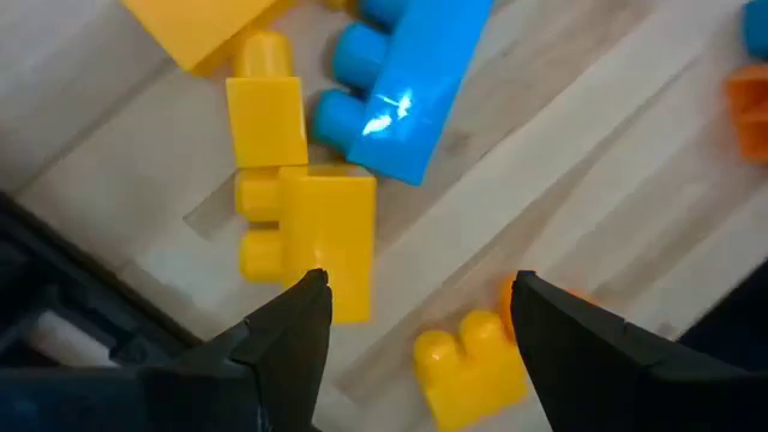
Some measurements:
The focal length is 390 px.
closer_to_gripper the orange block near <748, 82> vs the yellow block near <321, 196> = the yellow block
the blue block near <403, 65> lateral position vs fingertips = 0.3 cm left
Vertical direction from the tool axis to the blue block near <403, 65> in wrist view = up
